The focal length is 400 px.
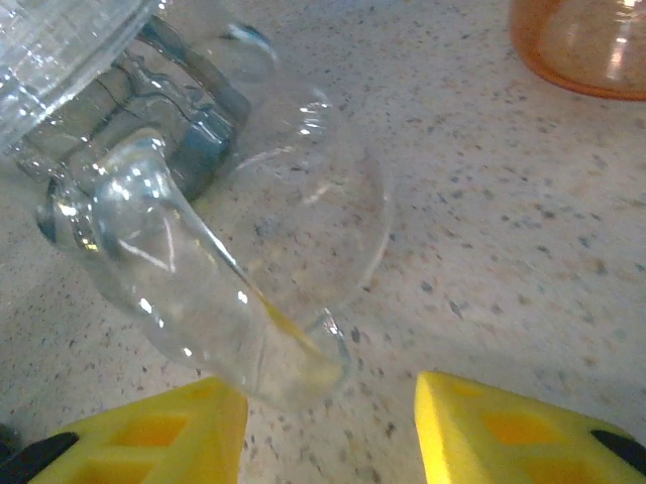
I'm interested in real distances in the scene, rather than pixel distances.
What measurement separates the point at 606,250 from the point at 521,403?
0.055 meters

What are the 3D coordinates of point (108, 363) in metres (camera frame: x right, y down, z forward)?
(-0.096, 0.052, 0.174)

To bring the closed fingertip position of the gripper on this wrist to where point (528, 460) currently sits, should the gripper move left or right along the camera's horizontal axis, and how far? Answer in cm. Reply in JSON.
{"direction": "right", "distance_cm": 2.8}

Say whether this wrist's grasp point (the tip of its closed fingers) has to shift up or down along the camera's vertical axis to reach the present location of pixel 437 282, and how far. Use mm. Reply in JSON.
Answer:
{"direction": "up", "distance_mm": 23}

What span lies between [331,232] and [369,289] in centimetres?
3.2

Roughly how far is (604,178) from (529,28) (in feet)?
0.266

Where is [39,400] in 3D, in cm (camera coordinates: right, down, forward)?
(-13.3, 7.3, 18.3)

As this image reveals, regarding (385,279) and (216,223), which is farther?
(216,223)

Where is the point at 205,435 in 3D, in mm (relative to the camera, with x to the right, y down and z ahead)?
(-20, 32, 66)

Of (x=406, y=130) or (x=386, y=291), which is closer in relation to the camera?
(x=386, y=291)

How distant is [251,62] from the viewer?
0.242m

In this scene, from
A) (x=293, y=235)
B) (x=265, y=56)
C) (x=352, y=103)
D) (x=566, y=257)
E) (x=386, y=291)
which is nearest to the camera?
(x=566, y=257)

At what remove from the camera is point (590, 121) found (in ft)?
0.405

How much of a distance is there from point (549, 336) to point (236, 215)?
13.7 centimetres

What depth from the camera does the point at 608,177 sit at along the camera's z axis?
0.111 meters

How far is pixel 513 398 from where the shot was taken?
74mm

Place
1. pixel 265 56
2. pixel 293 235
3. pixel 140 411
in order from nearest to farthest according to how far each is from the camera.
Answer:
pixel 140 411 → pixel 293 235 → pixel 265 56

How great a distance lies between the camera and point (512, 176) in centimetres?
12.7

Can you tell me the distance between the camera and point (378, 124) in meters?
0.173

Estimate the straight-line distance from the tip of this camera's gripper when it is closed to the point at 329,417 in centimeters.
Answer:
2.5

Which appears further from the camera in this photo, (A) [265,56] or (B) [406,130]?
(A) [265,56]

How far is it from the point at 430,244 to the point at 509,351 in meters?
0.041

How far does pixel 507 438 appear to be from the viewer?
0.072 m

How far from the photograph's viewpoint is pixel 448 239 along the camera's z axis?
0.126 m

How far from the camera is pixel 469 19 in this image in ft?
0.596

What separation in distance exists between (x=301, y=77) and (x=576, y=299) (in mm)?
187

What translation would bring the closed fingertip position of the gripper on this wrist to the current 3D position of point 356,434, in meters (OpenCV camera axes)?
(0.007, 0.017, 0.014)
